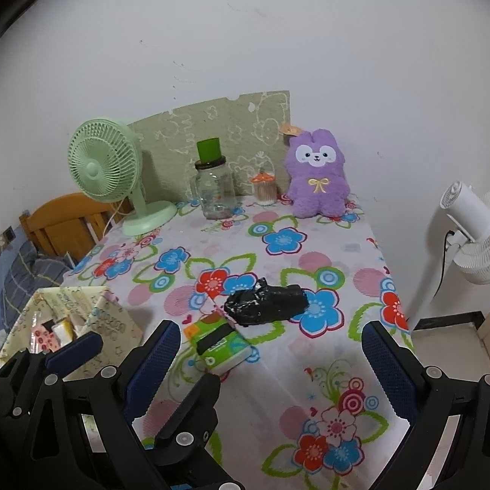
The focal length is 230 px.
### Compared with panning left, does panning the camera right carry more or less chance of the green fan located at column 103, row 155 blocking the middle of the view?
Less

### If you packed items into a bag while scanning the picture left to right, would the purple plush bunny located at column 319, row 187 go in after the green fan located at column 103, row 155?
Yes

